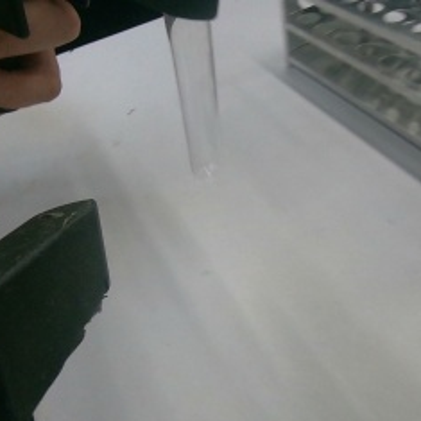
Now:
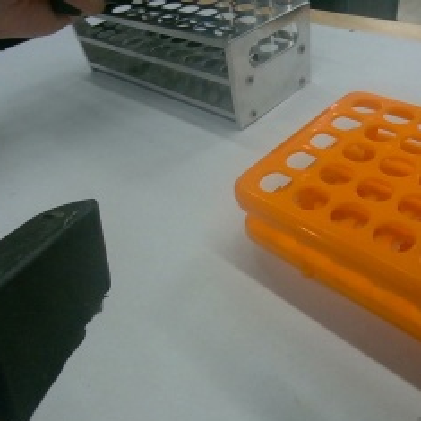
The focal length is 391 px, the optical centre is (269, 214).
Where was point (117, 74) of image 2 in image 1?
[327, 83]
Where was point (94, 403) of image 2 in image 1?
out of view
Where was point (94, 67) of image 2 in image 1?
[292, 62]
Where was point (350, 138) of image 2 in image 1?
out of view
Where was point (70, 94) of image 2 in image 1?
[264, 101]
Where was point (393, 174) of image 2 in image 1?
out of view
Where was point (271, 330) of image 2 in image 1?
out of view
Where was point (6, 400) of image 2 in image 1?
on the gripper
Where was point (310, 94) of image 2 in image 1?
out of view
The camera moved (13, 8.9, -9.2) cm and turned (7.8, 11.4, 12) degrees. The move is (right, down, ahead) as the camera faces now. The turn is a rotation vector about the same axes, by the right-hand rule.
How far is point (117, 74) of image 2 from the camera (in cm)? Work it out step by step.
Match in image 1: (327, 83)
Lens distortion: small
With the camera's turn undone = (327, 83) rotated by (-7.8, -11.4, -12) degrees = (227, 139)
Shift in x = 227 - 117 = 110 px
Pixels from centre = 227 - 269 = -42 px
Depth = (focal length * move right - pixels from centre * move ahead) / shift = (391 * 13 - (-42) * (-9.2)) / 110 = (5083 - 386.4) / 110 = 4696.6 / 110 = 42.7 cm
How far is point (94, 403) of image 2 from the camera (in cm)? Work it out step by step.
Match in image 1: out of view, so can't triangulate
Estimated depth: about 17.8 cm
